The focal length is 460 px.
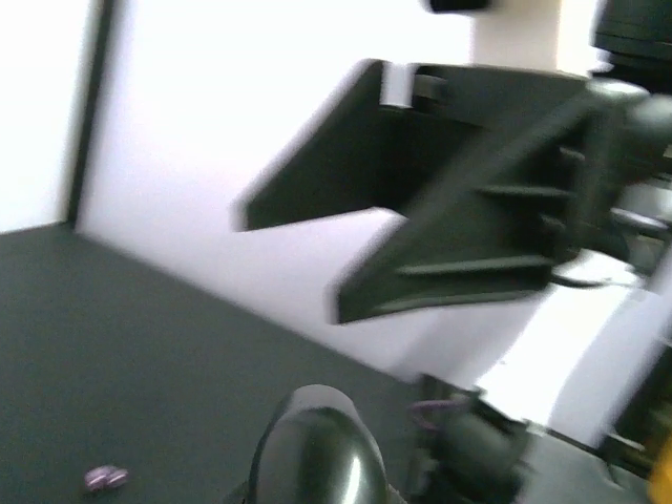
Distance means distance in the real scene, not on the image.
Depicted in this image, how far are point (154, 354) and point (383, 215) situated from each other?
38.4 cm

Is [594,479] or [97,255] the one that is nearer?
[594,479]

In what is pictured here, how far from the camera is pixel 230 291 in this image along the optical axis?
79.7cm

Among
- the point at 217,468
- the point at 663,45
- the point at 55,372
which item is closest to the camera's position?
the point at 663,45

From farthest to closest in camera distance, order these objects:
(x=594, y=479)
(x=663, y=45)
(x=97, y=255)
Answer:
1. (x=97, y=255)
2. (x=594, y=479)
3. (x=663, y=45)

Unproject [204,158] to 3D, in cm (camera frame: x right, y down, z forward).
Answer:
(-22.4, -15.9, 76.4)

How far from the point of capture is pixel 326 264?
2.464ft

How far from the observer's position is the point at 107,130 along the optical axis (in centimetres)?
80.1

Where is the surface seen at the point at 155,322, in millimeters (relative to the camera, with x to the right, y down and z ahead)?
(-257, 101, 638)

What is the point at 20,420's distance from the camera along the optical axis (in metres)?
0.409

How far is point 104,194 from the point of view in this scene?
2.720ft

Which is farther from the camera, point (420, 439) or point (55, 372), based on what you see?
point (420, 439)

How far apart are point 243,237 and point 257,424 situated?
1.141 feet

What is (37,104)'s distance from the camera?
70.5 cm

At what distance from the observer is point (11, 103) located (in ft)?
2.169

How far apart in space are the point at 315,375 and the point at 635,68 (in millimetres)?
550

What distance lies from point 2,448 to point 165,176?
51.3cm

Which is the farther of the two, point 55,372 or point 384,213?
point 384,213

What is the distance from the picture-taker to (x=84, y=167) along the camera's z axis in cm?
82.6

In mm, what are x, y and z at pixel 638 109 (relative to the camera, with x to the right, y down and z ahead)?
(123, -58, 190)

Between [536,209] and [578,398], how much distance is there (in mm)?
681

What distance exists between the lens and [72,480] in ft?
1.225

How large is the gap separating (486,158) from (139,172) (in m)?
0.780
